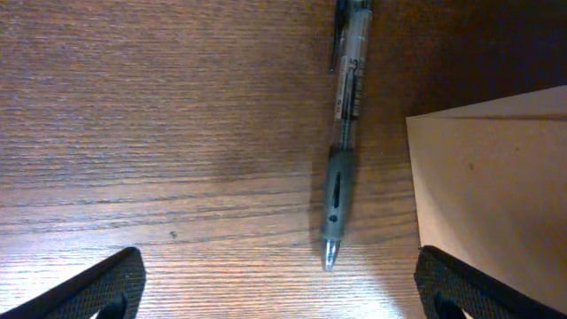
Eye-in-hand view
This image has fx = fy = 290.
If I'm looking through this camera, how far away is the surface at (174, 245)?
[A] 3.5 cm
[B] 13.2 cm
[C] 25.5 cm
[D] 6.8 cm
[B] 13.2 cm
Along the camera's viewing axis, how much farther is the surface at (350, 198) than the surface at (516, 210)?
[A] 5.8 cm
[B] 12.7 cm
[A] 5.8 cm
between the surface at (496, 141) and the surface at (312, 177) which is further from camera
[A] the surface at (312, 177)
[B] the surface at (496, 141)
[A] the surface at (312, 177)
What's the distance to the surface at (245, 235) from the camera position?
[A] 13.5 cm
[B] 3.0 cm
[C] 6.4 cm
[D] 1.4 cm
[A] 13.5 cm
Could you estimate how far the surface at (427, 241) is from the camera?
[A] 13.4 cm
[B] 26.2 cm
[A] 13.4 cm
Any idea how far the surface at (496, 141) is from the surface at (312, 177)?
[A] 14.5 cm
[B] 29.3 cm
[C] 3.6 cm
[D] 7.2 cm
[D] 7.2 cm
